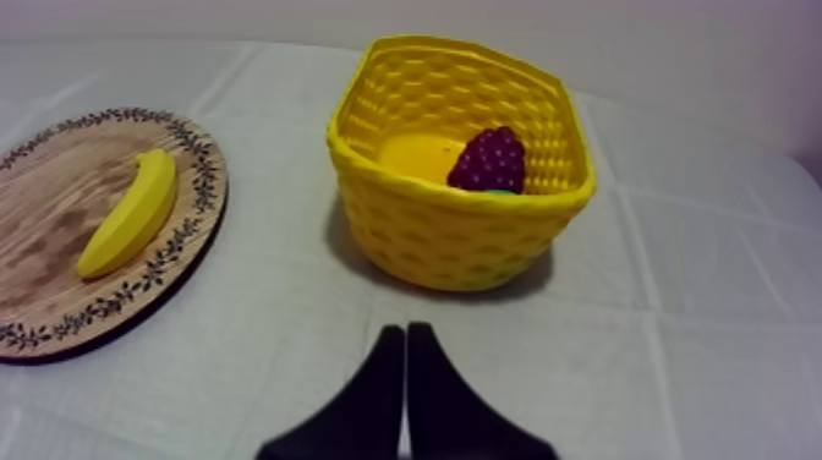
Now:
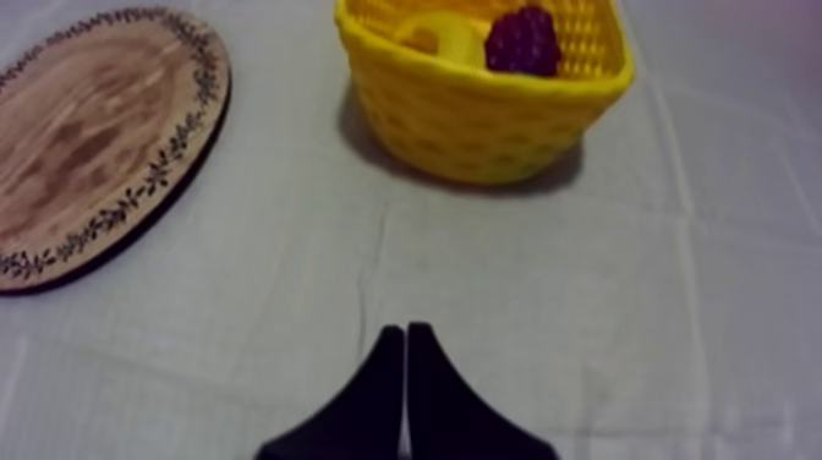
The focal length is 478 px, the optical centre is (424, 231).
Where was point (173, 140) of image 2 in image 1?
[170, 242]
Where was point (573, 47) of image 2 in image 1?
[542, 163]
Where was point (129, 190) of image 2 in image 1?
[125, 283]
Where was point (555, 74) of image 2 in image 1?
[523, 189]
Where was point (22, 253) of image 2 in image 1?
[19, 325]
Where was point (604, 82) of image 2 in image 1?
[569, 194]
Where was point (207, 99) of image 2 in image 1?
[204, 207]
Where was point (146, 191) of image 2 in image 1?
[141, 287]
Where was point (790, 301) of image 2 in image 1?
[761, 384]
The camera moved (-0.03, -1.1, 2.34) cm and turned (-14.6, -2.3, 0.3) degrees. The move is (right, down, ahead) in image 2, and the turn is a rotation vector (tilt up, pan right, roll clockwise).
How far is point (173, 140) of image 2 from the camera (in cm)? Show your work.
Match in image 1: (170, 242)
Lens distortion: too large to triangulate
Estimated depth: about 29.9 cm
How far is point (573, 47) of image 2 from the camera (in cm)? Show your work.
Match in image 1: (542, 163)
Lens distortion: too large to triangulate
Estimated depth: about 34.6 cm
